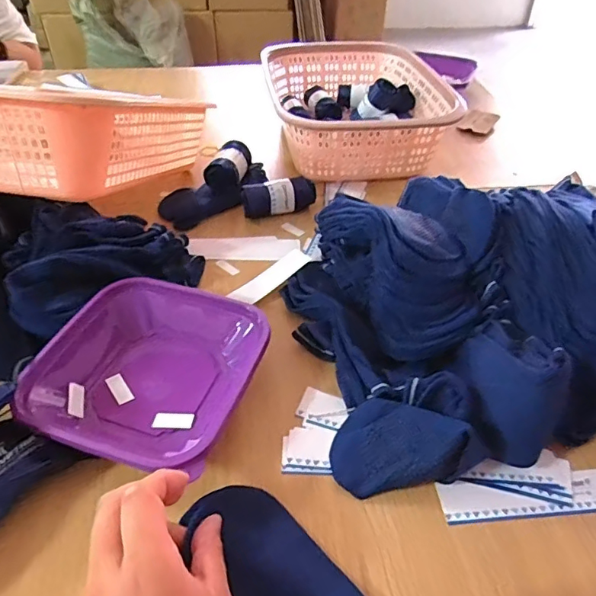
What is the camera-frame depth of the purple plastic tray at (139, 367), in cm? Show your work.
Edge pixels: (42, 349), (234, 409)
Actual size across the line of sight ≈ 18.6 cm
Size in the image = √((234 - 42)² + (409 - 349)²) = 201 px
Focal length ≈ 500 px
Distance = focal length · actual size / size in the image = 500 · 18.6 / 201 = 46.3 cm
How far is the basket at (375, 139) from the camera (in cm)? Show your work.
Edge pixels: (274, 108), (465, 108)
Actual size across the line of sight ≈ 32.1 cm
Size in the image = 465 - 274 = 191 px
Distance = focal length · actual size / size in the image = 500 · 32.1 / 191 = 84.0 cm
